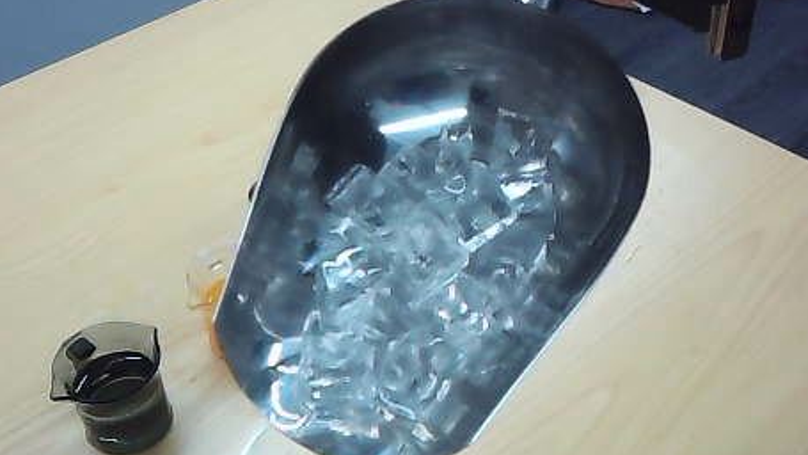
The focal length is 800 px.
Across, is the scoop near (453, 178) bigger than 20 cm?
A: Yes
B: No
B
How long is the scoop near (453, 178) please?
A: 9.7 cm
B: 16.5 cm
B
